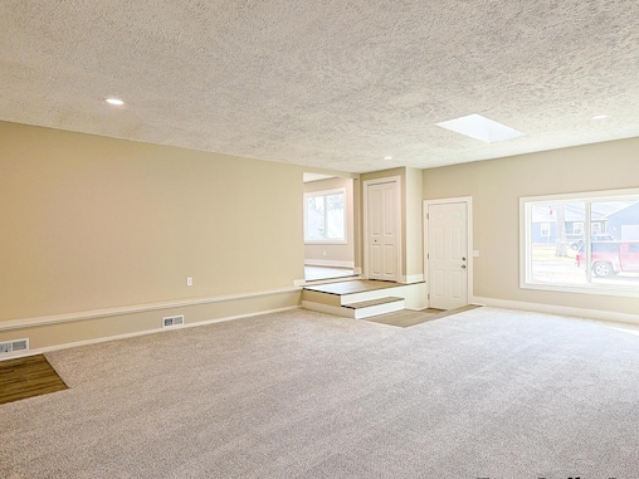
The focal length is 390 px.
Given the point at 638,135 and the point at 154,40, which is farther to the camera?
the point at 638,135

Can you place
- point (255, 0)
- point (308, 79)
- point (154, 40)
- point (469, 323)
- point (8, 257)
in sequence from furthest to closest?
point (469, 323) > point (8, 257) > point (308, 79) > point (154, 40) > point (255, 0)

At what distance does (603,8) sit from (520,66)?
2.64 ft

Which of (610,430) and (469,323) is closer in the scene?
(610,430)

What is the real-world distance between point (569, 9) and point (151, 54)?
276 cm

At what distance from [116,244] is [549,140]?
20.3ft

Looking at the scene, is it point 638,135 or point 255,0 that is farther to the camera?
point 638,135

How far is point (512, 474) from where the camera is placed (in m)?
2.12

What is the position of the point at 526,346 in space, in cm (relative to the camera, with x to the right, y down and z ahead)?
(243, 125, 448)

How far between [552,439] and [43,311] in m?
5.30

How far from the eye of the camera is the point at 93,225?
199 inches

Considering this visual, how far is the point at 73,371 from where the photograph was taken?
3902 mm

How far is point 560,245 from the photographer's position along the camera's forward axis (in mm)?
6238

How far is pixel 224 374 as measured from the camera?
377 centimetres

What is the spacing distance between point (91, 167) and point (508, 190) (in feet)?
21.2

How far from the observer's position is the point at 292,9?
7.42ft

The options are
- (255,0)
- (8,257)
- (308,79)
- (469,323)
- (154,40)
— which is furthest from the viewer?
(469,323)

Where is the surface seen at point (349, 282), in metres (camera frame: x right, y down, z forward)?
(0.61, 0.88, 7.95)

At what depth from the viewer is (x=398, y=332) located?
5.23 meters

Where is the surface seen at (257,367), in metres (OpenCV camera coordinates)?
(-0.63, 1.30, 3.93)

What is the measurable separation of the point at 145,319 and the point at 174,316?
0.39m

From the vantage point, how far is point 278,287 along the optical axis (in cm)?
690

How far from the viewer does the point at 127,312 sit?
202 inches
